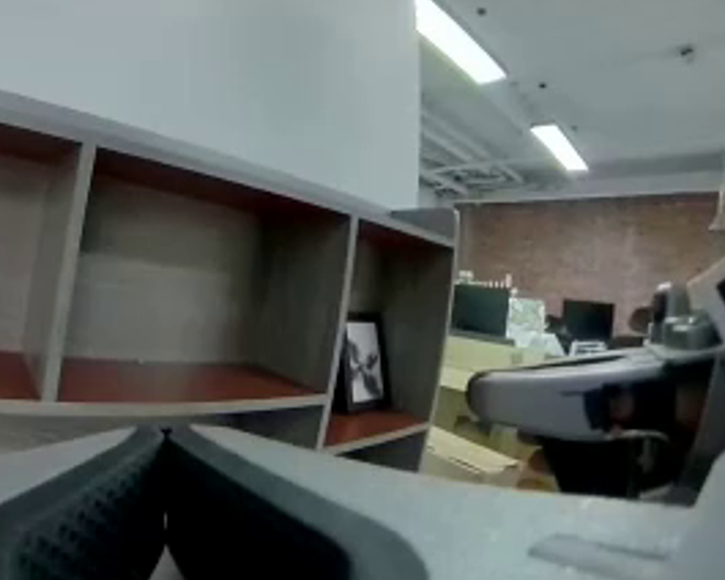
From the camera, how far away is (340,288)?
486 mm

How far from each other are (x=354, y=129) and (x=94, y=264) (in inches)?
19.20

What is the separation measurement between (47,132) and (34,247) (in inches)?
6.03

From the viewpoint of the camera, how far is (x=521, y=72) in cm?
311.7

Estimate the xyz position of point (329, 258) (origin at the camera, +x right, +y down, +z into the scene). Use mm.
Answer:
(-37, -37, 501)

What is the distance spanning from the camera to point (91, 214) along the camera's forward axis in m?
0.357

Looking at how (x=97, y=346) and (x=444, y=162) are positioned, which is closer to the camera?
(x=97, y=346)

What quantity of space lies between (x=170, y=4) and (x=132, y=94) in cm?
14.3

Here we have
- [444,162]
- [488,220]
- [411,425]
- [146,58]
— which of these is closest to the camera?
[146,58]

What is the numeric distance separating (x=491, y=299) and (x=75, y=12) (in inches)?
106.09

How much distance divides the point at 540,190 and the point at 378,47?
466.5 cm

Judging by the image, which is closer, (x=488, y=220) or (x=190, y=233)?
(x=190, y=233)

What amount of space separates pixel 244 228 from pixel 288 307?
118mm

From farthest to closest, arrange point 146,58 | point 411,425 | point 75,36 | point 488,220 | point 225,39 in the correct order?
point 488,220 → point 411,425 → point 225,39 → point 146,58 → point 75,36

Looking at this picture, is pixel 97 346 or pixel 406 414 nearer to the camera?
pixel 97 346

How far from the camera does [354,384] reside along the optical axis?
670mm

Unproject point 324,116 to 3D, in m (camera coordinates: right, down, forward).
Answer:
(-0.046, -0.270, 0.631)

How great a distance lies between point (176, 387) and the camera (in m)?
0.376

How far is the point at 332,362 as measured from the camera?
485 mm

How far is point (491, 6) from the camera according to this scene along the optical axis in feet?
7.687

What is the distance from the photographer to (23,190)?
0.960 ft

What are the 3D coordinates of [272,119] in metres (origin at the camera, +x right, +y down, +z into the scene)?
(-0.113, -0.240, 0.549)

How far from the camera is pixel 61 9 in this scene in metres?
0.297
